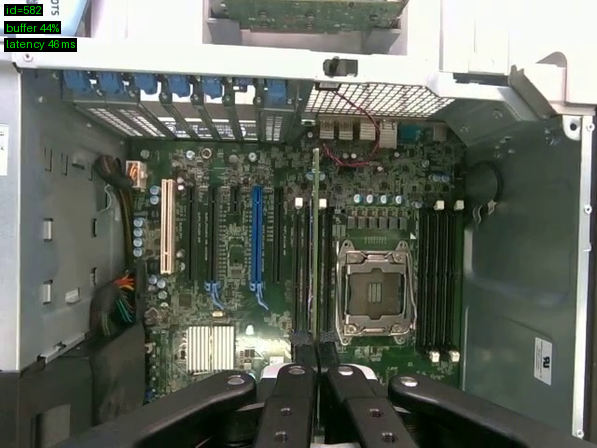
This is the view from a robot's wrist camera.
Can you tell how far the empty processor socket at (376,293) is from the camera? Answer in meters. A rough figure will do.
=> Estimated at 0.36 m.
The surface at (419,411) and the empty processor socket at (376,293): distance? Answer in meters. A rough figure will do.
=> Estimated: 0.27 m.
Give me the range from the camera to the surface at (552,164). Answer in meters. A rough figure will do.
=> Looks like 0.25 m.
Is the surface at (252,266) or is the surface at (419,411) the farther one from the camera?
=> The surface at (252,266) sits farther back.
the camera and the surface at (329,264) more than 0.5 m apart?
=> no
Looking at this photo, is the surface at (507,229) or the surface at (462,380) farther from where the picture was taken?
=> Looks like the surface at (462,380).
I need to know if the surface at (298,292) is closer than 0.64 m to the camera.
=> yes
